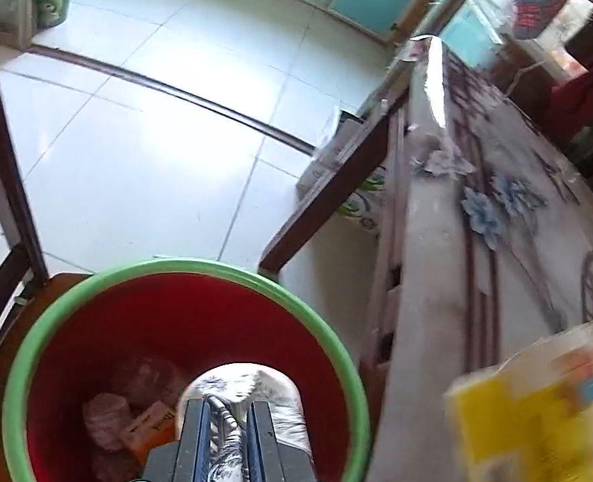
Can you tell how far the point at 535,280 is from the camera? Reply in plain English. Looking through the camera, the point at 535,280 is about 36.9cm away.
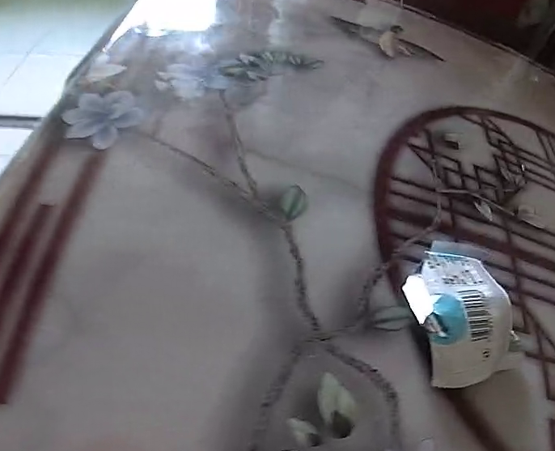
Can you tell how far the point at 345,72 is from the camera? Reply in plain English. Looking through the camera, the point at 345,72 is about 45.4cm away.
